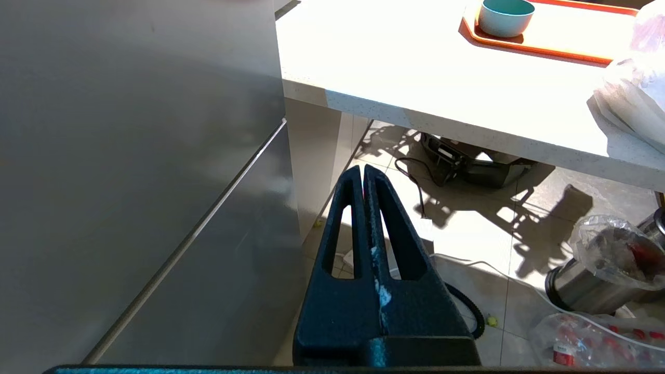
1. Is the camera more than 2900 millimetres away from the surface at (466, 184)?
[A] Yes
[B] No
B
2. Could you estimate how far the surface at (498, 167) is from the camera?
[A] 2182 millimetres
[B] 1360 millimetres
B
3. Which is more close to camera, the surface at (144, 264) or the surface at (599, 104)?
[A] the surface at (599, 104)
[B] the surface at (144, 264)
B
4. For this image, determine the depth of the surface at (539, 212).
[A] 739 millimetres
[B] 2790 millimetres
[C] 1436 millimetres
C
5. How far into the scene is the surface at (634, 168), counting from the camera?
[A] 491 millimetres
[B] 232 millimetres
A
